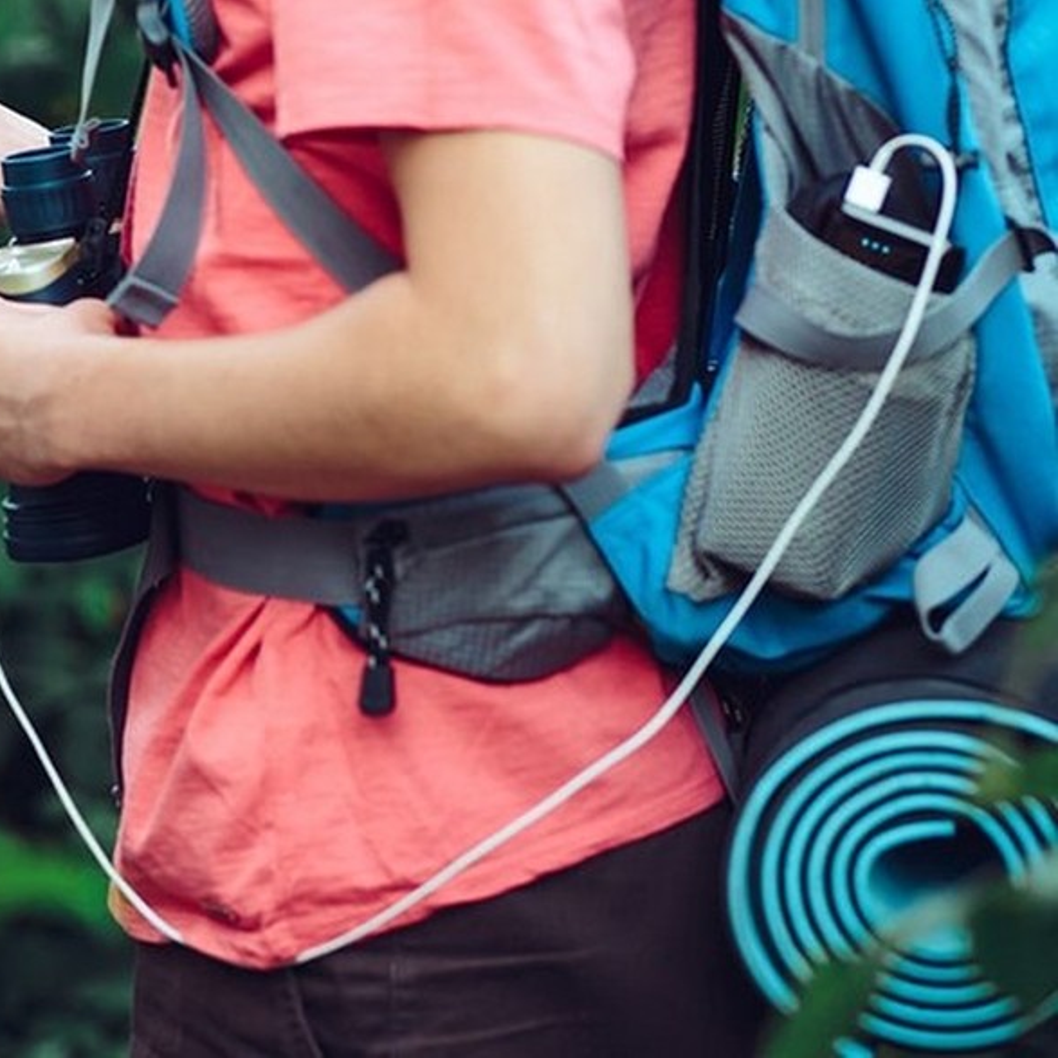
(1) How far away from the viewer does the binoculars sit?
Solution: Approx. 1.89m.
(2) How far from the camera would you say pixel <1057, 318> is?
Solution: Approx. 1.78m.
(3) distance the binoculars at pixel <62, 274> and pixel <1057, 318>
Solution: Approx. 0.39m.
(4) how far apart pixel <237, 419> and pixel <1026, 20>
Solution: Approx. 0.36m.
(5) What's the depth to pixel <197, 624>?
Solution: Approx. 1.82m.
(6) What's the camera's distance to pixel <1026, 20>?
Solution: Approx. 1.80m.
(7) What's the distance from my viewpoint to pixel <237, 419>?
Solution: Approx. 1.69m.
